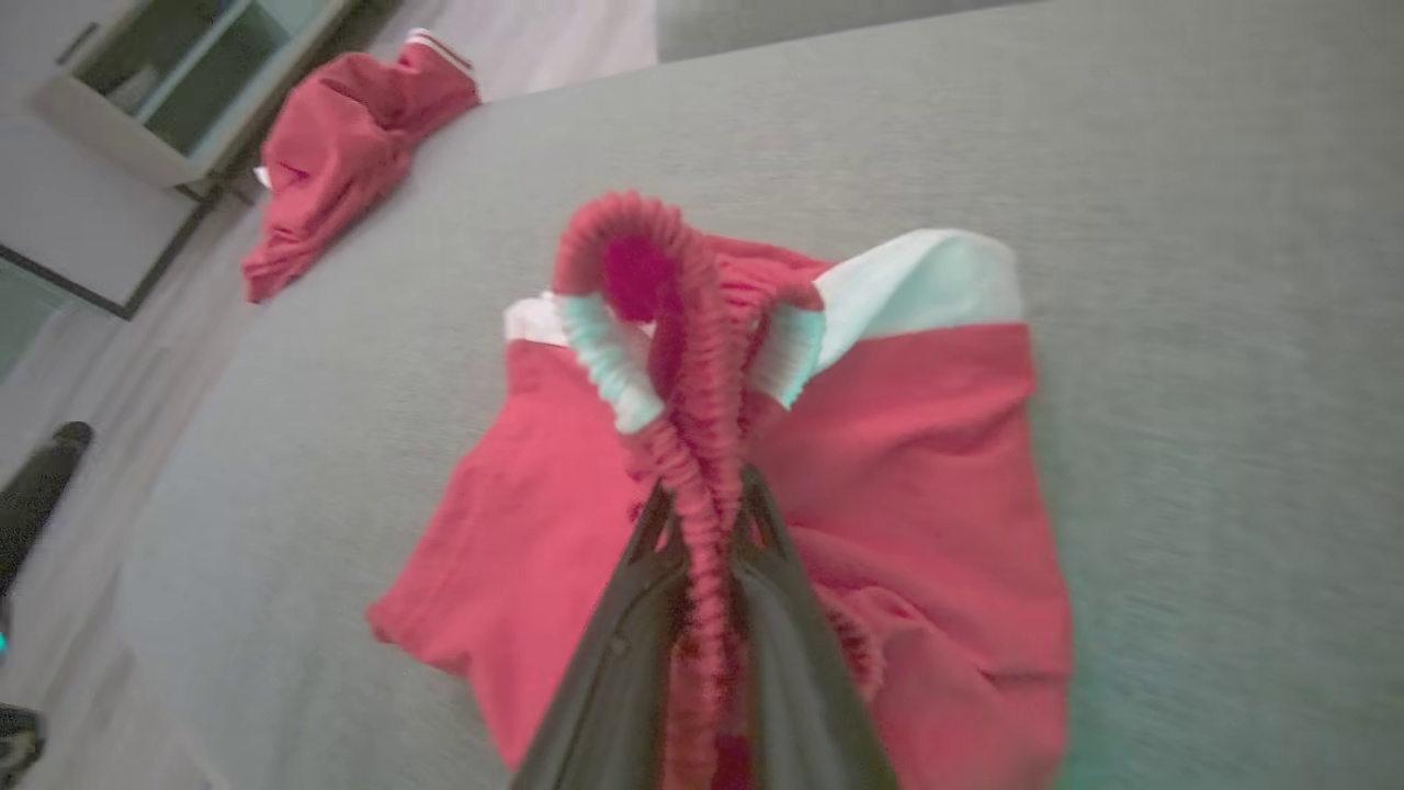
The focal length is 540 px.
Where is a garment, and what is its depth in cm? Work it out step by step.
Location: (368, 105)
Edge pixels: (283, 105), (378, 200)
Apparent size = sqrt((378 - 283)^2 + (200 - 105)^2) = 134 px
Physical size ≈ 9.2 cm
Depth = focal length * physical size / apparent size = 540 * 9.2 / 134 = 37.1 cm
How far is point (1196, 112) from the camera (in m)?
0.17
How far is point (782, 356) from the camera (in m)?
0.10
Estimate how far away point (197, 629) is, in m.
0.30
